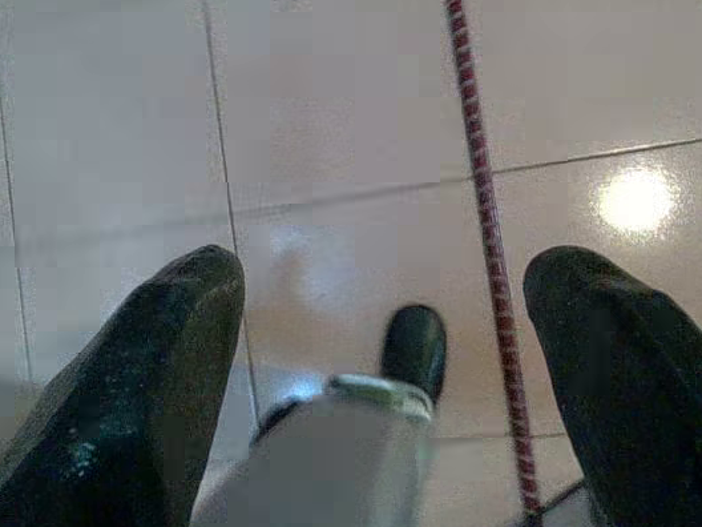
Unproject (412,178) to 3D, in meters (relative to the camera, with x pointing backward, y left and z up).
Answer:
(-0.632, -0.073, 0.100)

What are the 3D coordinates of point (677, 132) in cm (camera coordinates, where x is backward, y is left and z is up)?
(-59.4, -36.9, 14.8)

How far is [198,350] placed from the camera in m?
0.07

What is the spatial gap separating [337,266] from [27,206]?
1.415 ft

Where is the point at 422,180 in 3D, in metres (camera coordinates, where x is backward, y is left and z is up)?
(-0.630, -0.084, 0.098)

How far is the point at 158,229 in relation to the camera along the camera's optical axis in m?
0.69

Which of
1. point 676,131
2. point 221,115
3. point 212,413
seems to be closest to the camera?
point 212,413

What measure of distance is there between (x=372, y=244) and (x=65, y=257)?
407 mm

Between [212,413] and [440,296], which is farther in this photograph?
[440,296]

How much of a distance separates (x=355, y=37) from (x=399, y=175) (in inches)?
6.92

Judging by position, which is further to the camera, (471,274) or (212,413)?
(471,274)

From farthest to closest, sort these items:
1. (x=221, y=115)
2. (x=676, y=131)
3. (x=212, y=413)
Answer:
(x=221, y=115) > (x=676, y=131) > (x=212, y=413)

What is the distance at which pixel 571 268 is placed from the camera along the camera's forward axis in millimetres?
91

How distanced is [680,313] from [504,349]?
57.3 centimetres

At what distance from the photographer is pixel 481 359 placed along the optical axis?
2.050ft

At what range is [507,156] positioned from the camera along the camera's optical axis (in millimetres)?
613

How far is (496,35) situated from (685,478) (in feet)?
2.09

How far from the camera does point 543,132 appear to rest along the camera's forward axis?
1.995ft

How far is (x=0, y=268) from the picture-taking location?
2.381ft

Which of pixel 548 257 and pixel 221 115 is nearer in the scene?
pixel 548 257

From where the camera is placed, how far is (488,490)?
0.62 meters

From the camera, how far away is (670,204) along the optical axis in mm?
596

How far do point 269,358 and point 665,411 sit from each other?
2.055 ft
